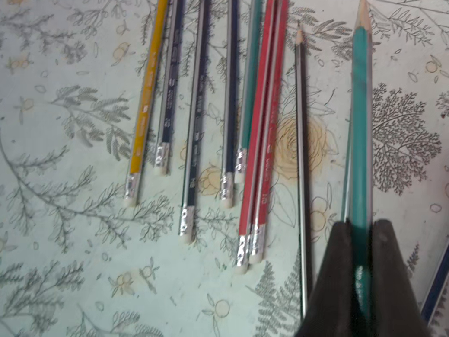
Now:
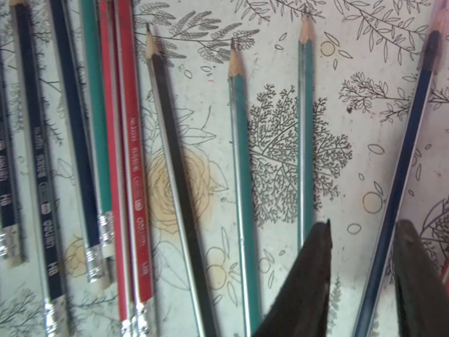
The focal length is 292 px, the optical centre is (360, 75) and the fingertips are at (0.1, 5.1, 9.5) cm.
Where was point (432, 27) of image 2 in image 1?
out of view
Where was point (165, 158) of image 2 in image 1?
[296, 119]
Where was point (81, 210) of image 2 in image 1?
[221, 144]
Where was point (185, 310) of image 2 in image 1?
[288, 241]
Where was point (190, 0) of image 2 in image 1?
[332, 11]
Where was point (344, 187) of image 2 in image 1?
[431, 173]
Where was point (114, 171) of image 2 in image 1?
[256, 120]
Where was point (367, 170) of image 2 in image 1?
out of view
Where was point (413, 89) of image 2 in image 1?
out of view
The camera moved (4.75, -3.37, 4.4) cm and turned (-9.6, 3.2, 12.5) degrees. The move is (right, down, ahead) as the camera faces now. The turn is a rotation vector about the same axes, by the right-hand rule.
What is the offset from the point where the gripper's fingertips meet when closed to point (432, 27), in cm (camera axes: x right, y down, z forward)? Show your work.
Match in image 1: out of view, so can't triangulate
Depth by eye ≈ 13.8 cm
Right of the camera = (x − centre x) × depth / focal length = (432 − 360) × 13.8 / 292 = 3.4 cm
Down from the camera = (y − centre y) × depth / focal length = (27 − 75) × 13.8 / 292 = -2.3 cm
From the fingertips = (right, down, depth) − fingertips = (3.4, -2.3, 13.8) − (0.1, 5.1, 9.5) = (3.3, -7.4, 4.3) cm
If I closed now, would that point be between the fingertips? no
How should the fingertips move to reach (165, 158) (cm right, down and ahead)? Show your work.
Match in image 1: (296, 119)
Lens distortion: small
Corrected for the turn = (296, 119) rotated by (9.6, -3.2, -12.5) degrees = (286, 85)
Shift in x = 286 − 165 = 121 px
Pixels from centre = 286 − 360 = -74 px
Depth = (focal length × move right − pixels from centre × move ahead) / shift = (292 × 4.75 − (-74) × 4.4) / 121 = (1387 − (-325.6)) / 121 = 1712.6 / 121 = 14.2 cm
Right of the camera ≈ -9.5 cm
Down from the camera ≈ 3.7 cm
From the fingertips = (right, down, depth) − fingertips = (-9.5, 3.7, 14.2) − (0.1, 5.1, 9.5) = (-9.6, -1.4, 4.7) cm
If I closed now, would that point be between the fingertips? no
